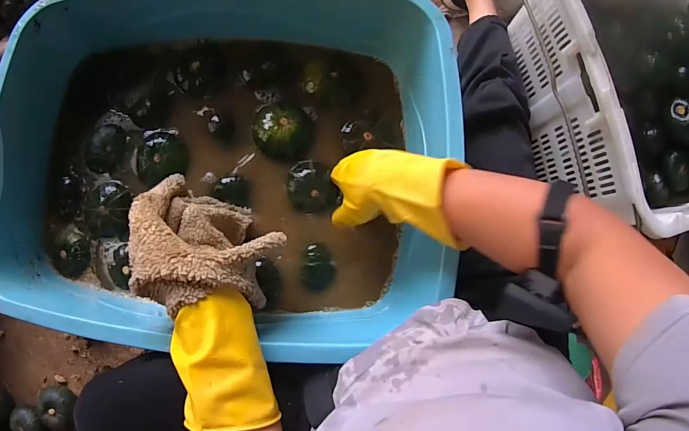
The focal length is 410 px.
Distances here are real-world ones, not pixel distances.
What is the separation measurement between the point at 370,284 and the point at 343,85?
0.942 ft

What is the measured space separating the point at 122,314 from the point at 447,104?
465 mm

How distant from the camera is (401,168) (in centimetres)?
39.7

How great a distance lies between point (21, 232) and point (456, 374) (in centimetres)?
57.0

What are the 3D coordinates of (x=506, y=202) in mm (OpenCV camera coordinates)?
(136, -11, 320)

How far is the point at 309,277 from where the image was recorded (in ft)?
1.78

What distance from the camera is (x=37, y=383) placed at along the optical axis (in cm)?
61.2

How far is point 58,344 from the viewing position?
0.64 metres

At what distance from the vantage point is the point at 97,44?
49.8 centimetres

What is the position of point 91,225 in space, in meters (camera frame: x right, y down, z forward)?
(-0.367, 0.013, 0.507)

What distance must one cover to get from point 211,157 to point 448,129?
323 millimetres

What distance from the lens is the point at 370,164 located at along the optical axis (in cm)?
43.8

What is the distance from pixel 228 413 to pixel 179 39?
0.51m

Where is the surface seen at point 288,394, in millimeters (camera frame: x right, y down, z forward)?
(-57, 194, 404)

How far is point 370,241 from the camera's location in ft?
1.83

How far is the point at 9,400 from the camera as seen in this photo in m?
0.57

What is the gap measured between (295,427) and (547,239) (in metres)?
0.29

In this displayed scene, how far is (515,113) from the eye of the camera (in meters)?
0.55
